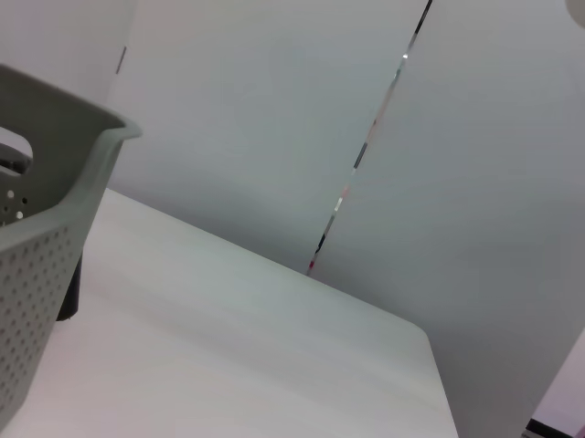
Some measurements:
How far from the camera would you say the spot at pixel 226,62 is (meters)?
0.83
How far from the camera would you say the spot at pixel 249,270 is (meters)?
0.75
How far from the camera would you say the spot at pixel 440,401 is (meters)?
0.61
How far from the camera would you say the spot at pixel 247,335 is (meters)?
0.56
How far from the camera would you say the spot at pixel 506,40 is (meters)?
0.78
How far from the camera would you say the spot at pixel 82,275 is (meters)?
0.54
